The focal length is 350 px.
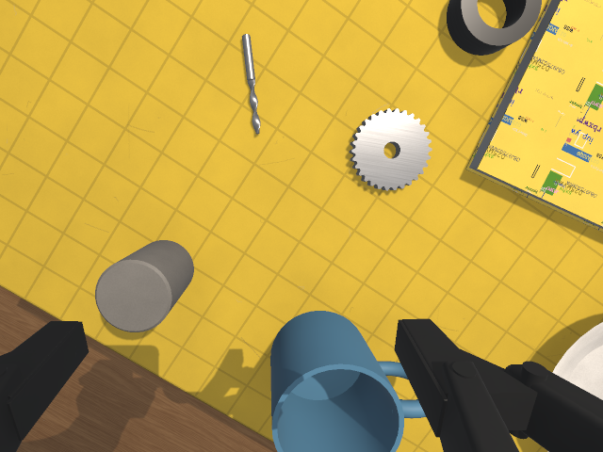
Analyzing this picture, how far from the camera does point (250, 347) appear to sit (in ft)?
0.89

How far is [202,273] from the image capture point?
0.26m

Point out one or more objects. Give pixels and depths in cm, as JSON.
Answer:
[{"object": "mug", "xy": [335, 395], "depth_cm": 28.0}, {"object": "cylinder", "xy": [144, 286], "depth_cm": 19.3}, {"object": "book", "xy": [594, 120], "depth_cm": 25.7}, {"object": "gear", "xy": [404, 143], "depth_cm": 25.3}]

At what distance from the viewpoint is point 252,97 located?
242mm

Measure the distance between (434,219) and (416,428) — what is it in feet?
0.57

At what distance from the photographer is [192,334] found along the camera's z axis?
26.6 cm

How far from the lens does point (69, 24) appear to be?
0.23 meters

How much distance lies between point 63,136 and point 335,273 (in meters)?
0.22

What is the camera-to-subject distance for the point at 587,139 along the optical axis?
25.8cm

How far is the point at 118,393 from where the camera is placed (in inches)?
41.73

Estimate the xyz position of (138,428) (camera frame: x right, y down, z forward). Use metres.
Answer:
(-0.519, 0.645, 1.082)

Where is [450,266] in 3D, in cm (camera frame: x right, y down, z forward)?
(11.4, 3.2, 27.8)

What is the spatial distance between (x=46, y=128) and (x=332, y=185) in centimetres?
20.6

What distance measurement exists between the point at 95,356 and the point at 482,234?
3.772 ft

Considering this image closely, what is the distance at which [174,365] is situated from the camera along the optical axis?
268 mm
